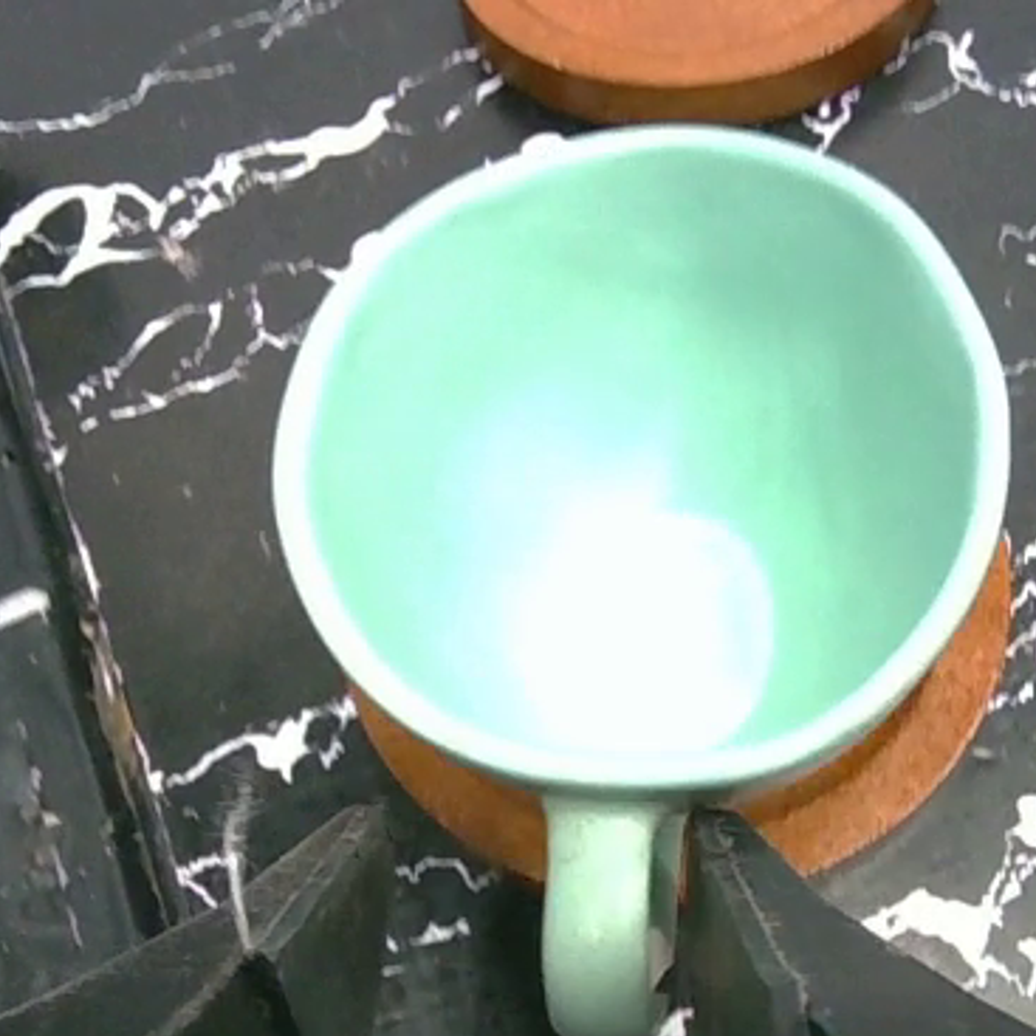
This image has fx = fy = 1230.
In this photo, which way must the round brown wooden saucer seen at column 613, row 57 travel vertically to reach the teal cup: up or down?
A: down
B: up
A
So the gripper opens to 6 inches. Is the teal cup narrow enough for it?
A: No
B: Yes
B
